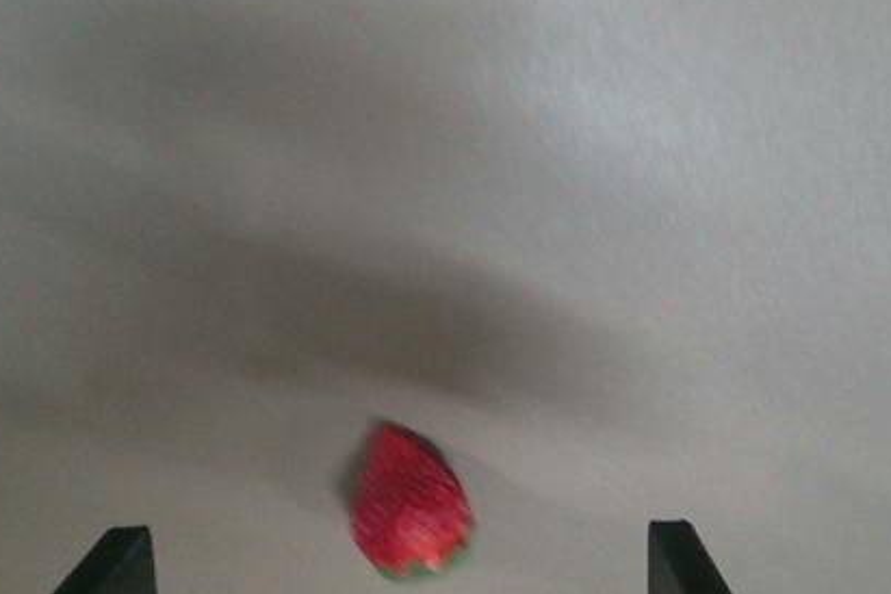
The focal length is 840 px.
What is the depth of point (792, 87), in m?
0.209
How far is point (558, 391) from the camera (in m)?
0.224
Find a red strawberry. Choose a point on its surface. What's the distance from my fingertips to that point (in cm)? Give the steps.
Where the fingertips would meet: at (403, 538), depth ≈ 16.4 cm
Red strawberry: at (412, 512), depth ≈ 20.4 cm
Forward = object depth - fingertip depth = 20.4 - 16.4 = 4.0 cm
Right of the fingertips ≈ 0.0 cm
Down from the fingertips ≈ 0.8 cm
Total distance = √(forward² + right² + down²) = √(4.0² + 0.0² + 0.8²) = 4.1 cm
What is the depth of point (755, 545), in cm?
23.6
